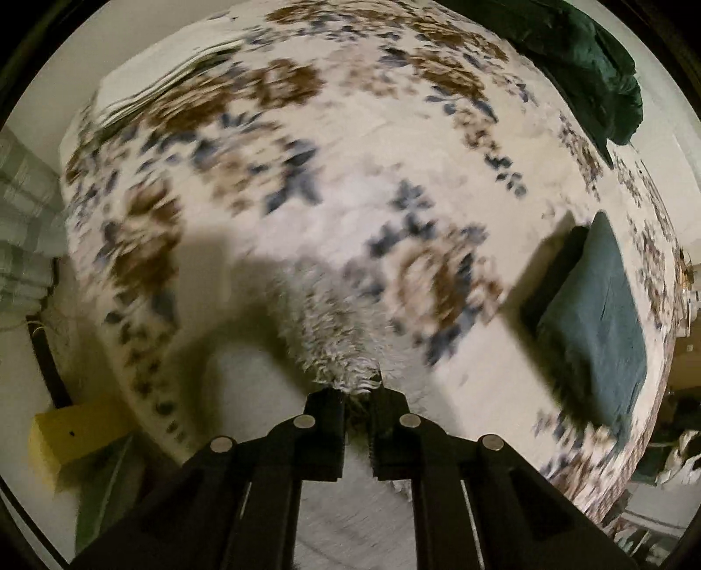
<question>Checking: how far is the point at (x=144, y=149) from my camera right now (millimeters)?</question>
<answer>298</answer>
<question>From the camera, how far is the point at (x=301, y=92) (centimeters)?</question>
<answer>35.4</answer>
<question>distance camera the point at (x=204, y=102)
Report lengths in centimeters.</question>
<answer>32.3</answer>
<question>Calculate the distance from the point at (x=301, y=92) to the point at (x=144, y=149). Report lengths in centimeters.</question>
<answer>28.3</answer>
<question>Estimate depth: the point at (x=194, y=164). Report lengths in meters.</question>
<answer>0.310</answer>
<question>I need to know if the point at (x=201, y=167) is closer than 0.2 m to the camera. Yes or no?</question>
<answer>no</answer>
